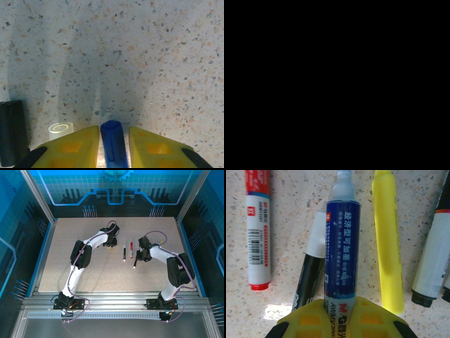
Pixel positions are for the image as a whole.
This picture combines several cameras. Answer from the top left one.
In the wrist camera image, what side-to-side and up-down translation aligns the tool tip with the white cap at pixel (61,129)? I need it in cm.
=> The offset is 3.5 cm left and 0.5 cm up.
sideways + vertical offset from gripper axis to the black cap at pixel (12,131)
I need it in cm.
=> You'd go 6.2 cm left and 0.9 cm up.
